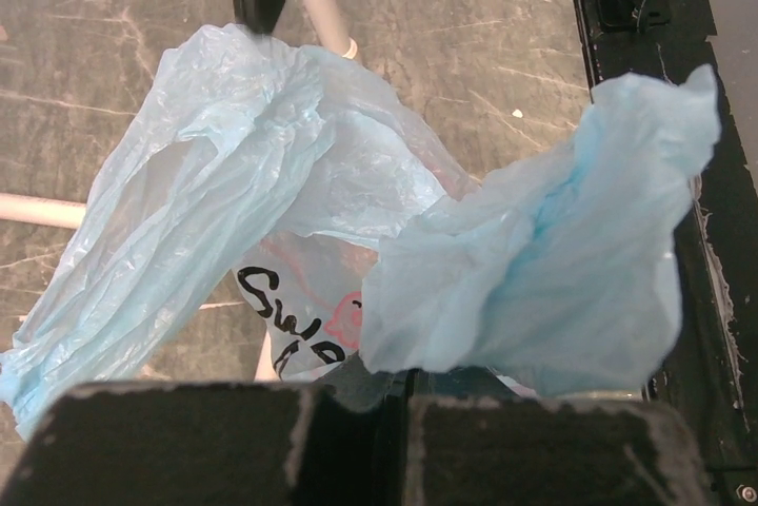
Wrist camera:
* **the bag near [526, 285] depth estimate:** 4.1in
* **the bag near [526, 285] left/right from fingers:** 1.0in right
